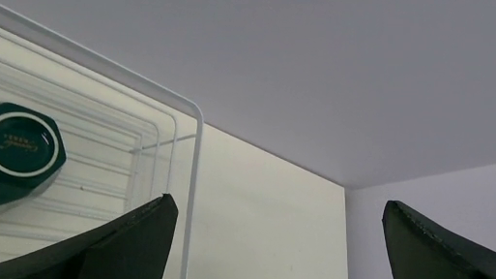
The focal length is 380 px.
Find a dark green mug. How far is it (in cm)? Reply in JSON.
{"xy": [25, 149], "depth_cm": 26.7}
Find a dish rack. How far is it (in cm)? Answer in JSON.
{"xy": [132, 135], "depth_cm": 49.3}
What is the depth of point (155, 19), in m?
0.381
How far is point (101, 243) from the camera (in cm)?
9.6
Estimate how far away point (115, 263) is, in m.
0.101
